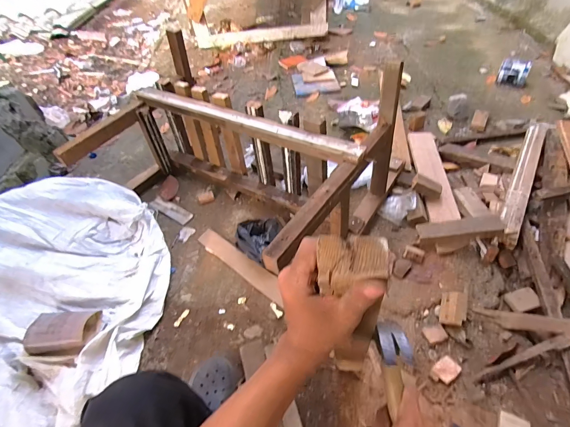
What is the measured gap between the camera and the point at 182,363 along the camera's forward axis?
87.3cm

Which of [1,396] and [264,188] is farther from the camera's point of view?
[264,188]

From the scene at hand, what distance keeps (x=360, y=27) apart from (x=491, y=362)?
2406 mm

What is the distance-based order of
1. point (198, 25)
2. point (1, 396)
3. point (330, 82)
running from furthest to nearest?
point (198, 25), point (330, 82), point (1, 396)

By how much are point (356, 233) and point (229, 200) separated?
520 mm

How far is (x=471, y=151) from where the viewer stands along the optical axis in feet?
4.34

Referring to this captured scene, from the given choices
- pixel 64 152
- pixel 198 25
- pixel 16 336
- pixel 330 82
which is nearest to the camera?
pixel 16 336

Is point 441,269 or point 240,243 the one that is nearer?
point 441,269

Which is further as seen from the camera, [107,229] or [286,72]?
[286,72]

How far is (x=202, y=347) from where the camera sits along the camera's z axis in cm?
90.3

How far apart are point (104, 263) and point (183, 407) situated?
0.84 m

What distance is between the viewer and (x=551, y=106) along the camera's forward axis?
4.770 ft

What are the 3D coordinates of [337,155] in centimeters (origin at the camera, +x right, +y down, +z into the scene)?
(13.9, -15.6, 86.0)

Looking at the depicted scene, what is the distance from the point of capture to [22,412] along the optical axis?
80.7 cm

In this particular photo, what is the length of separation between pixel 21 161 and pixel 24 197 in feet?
1.53

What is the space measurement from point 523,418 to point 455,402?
0.442ft

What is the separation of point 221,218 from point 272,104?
2.717 ft

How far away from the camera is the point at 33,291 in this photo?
3.227 ft

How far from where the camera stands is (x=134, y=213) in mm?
1165

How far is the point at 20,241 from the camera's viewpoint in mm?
1036

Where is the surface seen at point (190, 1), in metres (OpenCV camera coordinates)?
(-0.645, -1.445, 2.198)

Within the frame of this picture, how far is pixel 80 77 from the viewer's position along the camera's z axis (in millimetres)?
2277

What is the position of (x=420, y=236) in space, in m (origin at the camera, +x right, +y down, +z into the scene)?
(0.440, 0.075, 1.047)
